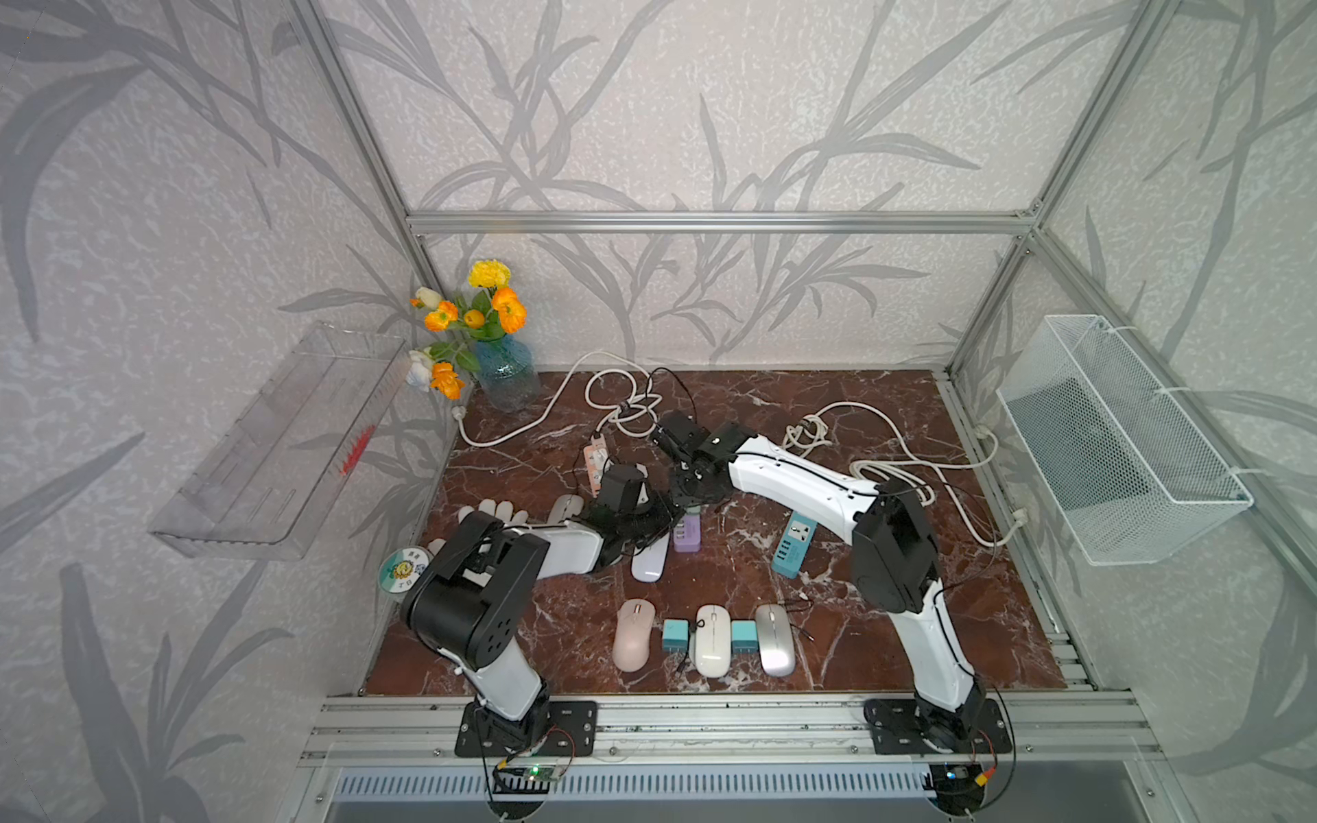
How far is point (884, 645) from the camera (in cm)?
83.4
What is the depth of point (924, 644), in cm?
59.1
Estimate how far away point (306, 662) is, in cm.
74.5
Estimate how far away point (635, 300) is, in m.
1.125
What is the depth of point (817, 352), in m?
1.248
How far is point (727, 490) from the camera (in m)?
0.672
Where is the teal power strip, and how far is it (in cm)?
(789, 559), 89.5 cm
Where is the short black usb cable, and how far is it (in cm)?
(792, 602), 87.4 cm
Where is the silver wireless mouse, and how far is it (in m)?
(774, 627), 0.827 m
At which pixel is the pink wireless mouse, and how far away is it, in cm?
(635, 618), 82.8 cm
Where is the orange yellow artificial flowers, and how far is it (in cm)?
(493, 310), 80.9 cm
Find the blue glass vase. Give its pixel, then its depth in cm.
(509, 381), 108.5 cm
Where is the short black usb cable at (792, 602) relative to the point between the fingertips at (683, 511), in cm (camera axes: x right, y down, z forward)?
19.0, 14.4, -7.1
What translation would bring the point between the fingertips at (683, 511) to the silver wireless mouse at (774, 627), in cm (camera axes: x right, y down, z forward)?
15.2, 16.8, -11.8
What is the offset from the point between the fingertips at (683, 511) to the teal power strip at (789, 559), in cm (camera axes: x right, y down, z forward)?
18.8, 7.7, -5.0
